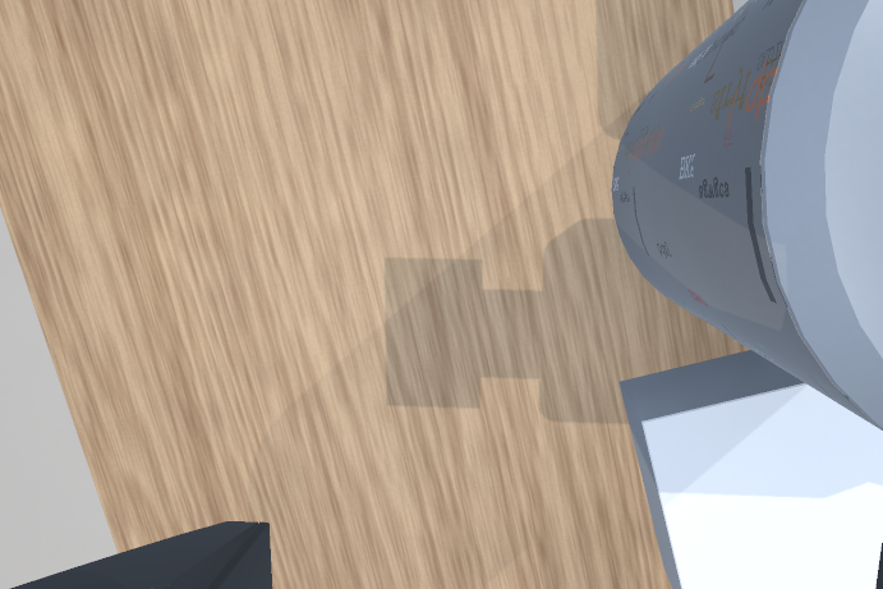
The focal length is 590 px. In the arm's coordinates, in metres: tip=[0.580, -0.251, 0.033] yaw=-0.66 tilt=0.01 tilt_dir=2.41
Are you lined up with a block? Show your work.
Block: at (789, 491)
Spot straight below the gripper: (546, 407)
Gap right in the image ~ 0.058 m
Gap up in the image ~ -0.007 m
Image right, in the arm's axes = (cos(yaw), sin(yaw)) = (cos(-0.66), sin(-0.66)) = (0.790, -0.613)
Image up, in the arm's axes = (-sin(yaw), cos(yaw)) = (0.613, 0.790)
Move = gap right * image right + gap up * image up = 0.058 * (0.790, -0.613) + (-0.007) * (0.613, 0.790) = (0.042, -0.041) m
New position = tip + move = (0.580, -0.251) + (0.042, -0.041) = (0.622, -0.292) m
Length of the move = sqrt(0.042**2 + (-0.041)**2) = 0.059 m
Lined up (within 0.02 m)? 0.059 >= 0.02, so no
